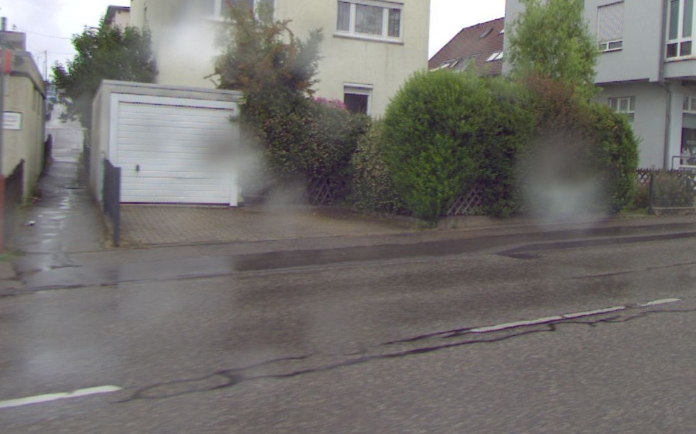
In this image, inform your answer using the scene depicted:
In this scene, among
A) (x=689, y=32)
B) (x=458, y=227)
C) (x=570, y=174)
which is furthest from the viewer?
(x=689, y=32)

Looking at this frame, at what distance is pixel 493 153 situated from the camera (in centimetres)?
1287

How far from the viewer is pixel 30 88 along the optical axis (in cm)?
1660

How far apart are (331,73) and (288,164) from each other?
8332 millimetres

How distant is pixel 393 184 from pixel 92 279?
6.23m

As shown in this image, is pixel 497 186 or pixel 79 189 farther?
pixel 79 189

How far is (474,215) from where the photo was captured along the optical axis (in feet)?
43.1

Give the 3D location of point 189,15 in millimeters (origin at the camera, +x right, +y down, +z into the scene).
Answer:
(-4826, -5900, 20731)

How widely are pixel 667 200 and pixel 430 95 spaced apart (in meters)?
7.37

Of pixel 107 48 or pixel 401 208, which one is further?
pixel 107 48

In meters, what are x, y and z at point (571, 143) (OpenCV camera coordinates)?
(4.43, -1.42, 13.77)

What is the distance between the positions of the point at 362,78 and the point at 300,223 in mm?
12041

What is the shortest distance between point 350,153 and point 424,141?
3213 mm

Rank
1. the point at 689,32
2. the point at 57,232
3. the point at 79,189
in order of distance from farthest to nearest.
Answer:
the point at 689,32 → the point at 79,189 → the point at 57,232

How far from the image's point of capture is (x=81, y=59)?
68.1ft

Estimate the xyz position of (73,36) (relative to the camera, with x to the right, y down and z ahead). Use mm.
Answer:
(-8153, -5145, 20319)

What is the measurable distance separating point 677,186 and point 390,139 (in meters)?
7.78

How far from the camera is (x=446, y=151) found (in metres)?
12.5

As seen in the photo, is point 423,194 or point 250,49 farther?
point 250,49

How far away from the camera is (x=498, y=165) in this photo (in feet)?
42.5

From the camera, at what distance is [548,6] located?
19028 millimetres

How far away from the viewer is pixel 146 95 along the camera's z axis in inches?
550

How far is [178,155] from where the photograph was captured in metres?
14.4
